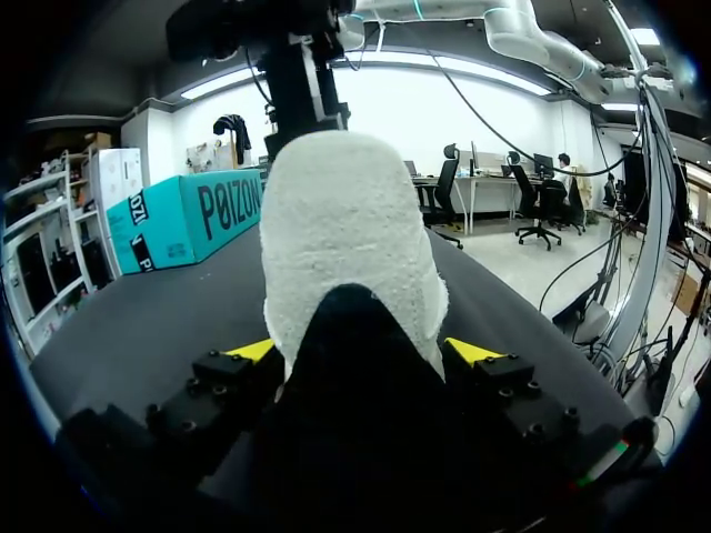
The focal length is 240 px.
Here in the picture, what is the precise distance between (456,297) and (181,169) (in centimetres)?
407.0

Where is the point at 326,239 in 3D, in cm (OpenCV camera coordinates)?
(-1.0, -0.6, 6.5)

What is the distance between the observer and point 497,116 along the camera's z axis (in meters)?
2.74

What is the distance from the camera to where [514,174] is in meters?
2.13

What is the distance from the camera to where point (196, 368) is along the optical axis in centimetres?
6.2

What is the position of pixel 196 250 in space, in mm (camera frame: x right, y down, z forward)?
(-285, -19, 332)

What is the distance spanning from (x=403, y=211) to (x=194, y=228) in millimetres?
403

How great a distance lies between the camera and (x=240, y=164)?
2352 mm

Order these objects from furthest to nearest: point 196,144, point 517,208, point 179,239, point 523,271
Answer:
point 517,208
point 196,144
point 523,271
point 179,239

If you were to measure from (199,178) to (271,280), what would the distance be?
1.349ft

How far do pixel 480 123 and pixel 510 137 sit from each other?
61.3cm

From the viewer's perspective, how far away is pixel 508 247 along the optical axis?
2306 mm

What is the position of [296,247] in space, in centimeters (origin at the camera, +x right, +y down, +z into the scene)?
(-1.9, -0.4, 6.6)

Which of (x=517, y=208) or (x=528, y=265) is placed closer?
(x=528, y=265)

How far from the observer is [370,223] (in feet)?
0.21

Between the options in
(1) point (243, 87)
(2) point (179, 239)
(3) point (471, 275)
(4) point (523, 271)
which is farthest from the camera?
(1) point (243, 87)

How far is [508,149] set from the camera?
2.99 metres

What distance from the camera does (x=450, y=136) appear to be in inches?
113.53

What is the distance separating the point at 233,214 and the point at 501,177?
11.393 feet

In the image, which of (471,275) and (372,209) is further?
(471,275)

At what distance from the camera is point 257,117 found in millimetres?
2578

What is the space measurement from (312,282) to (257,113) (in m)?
3.54

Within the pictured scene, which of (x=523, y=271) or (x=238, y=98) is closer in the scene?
(x=523, y=271)
